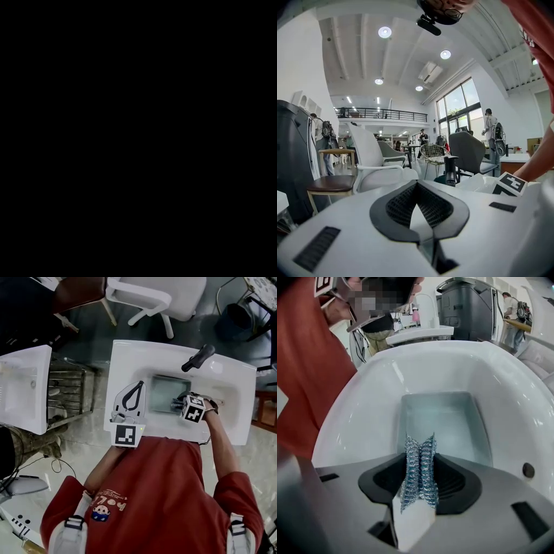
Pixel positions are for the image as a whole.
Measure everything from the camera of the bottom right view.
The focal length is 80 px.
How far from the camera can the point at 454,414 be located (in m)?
0.181

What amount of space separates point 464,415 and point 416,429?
0.392 feet

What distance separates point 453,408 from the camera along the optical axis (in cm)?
18.5

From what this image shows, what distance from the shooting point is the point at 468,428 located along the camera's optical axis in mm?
159

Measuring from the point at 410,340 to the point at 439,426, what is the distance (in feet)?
2.075

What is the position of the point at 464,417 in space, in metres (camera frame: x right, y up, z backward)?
(0.115, -0.005, -0.173)

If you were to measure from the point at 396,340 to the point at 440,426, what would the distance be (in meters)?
0.648

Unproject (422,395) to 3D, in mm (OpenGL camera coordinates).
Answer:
(15, 45, -183)

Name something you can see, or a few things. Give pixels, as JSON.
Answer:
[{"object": "steel-mesh scrubber", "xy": [419, 474]}]

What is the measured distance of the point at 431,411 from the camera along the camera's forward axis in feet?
0.639

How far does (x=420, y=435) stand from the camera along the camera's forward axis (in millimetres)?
176

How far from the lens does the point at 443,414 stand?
0.186 metres

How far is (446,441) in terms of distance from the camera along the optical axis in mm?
159

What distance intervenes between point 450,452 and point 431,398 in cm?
12.4

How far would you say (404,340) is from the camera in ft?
1.482
